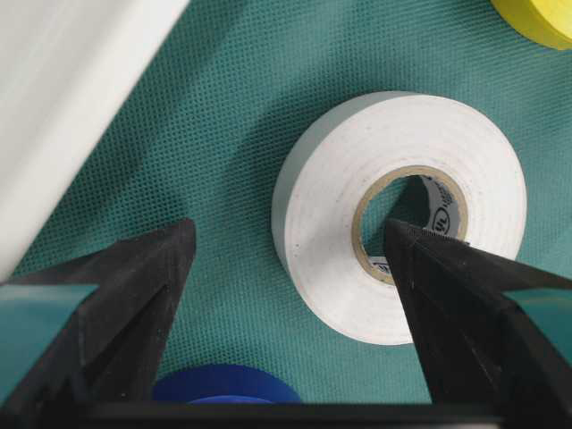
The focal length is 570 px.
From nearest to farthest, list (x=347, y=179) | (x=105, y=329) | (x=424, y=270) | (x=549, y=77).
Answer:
(x=105, y=329) → (x=424, y=270) → (x=347, y=179) → (x=549, y=77)

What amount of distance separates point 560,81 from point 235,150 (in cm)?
11.1

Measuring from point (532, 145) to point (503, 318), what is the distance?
11.3 cm

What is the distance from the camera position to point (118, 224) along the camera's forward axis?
164mm

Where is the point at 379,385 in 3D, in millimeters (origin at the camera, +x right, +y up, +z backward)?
(36, -62, -201)

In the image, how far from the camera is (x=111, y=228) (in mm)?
164

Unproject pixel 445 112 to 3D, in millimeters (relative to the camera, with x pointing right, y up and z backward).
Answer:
(47, 27, -159)

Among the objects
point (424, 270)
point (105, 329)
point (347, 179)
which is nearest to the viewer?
point (105, 329)

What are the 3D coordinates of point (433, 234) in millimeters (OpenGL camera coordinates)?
(40, -6, -144)

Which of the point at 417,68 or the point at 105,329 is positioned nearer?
the point at 105,329

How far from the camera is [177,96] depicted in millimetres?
159

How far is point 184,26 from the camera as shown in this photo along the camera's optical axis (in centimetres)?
15.4

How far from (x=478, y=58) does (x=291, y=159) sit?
0.224ft

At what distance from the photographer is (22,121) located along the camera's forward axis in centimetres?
14.5

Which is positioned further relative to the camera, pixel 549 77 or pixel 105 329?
pixel 549 77

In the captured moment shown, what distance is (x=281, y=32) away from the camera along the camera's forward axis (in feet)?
0.528

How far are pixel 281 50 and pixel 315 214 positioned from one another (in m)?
0.048

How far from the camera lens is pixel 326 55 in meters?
0.166

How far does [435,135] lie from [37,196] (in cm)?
10.5

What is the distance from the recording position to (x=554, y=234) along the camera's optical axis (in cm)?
20.2

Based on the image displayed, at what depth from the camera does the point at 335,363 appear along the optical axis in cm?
19.4

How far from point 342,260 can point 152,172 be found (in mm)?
60

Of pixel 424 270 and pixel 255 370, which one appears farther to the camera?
pixel 255 370
